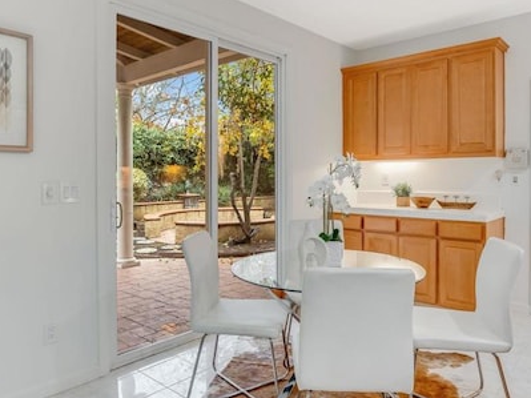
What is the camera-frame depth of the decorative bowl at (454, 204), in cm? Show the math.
Edges: (438, 202), (476, 203)
Physical size across the line of sight ≈ 34.9 cm
Size in pixels = √((476 − 438)² + (203 − 202)²) = 38 px
Focal length ≈ 440 px
Depth = focal length × physical size / size in pixels = 440 × 34.9 / 38 = 404.1 cm
